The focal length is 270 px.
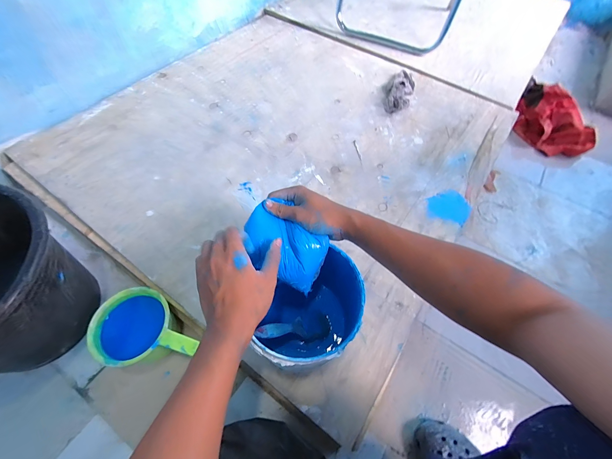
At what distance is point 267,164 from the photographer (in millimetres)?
727

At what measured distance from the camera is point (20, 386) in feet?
1.767

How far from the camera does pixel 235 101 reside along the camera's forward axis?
840 millimetres

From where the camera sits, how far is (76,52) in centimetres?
70.3

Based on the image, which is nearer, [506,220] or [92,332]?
[92,332]

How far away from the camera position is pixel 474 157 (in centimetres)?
75.5

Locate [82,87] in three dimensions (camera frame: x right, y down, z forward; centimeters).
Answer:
(-61.7, -39.2, 75.8)

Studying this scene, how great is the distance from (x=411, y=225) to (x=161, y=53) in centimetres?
93.8

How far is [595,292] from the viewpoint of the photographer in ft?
2.200

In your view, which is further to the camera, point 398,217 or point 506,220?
point 506,220

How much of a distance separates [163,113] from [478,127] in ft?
3.051

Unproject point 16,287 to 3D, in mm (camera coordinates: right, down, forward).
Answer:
(-406, 81, 384)

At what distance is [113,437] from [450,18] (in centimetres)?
140.0

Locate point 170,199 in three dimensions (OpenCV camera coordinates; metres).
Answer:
(-0.325, -0.071, 0.659)

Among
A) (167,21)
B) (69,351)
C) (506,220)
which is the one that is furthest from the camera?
(167,21)

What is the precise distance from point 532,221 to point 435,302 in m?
0.628

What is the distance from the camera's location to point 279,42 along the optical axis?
1.010 meters

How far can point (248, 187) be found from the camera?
0.510 metres

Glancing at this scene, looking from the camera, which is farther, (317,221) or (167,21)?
(167,21)

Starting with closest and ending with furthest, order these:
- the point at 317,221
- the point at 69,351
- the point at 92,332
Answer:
the point at 317,221, the point at 92,332, the point at 69,351

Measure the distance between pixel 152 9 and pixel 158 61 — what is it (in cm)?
13.5

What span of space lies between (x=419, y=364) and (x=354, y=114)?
696mm

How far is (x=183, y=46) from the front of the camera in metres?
0.934
